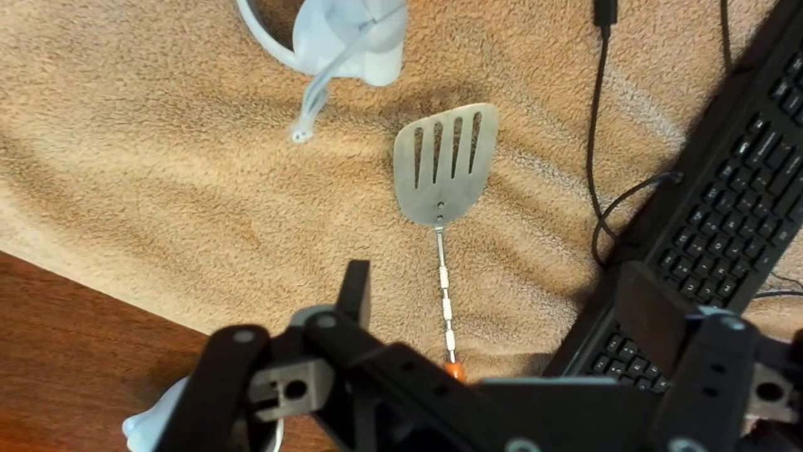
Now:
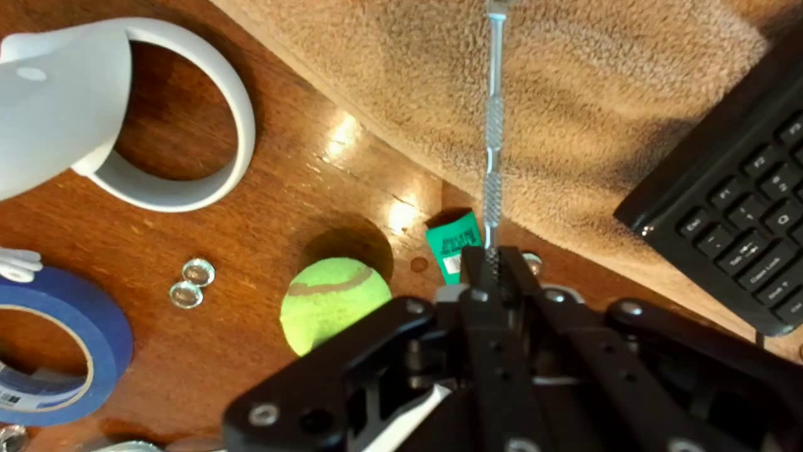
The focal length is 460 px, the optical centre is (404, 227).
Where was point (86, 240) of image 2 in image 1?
out of view
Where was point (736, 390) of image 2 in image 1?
on the gripper
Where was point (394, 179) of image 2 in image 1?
hidden
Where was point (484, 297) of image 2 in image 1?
on the gripper
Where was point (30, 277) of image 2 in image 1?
out of view
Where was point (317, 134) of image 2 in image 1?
hidden
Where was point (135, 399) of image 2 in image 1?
out of view
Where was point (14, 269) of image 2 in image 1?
out of view
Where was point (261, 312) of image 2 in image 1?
out of view
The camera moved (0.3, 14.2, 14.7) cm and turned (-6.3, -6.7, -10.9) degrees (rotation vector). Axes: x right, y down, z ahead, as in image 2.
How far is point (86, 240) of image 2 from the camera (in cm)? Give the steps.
In image 1: out of view, so can't triangulate
Depth by eye ≈ 28.1 cm
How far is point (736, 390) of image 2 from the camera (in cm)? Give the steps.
In image 1: it moves with the camera, so can't triangulate
Depth by eye ≈ 9.8 cm
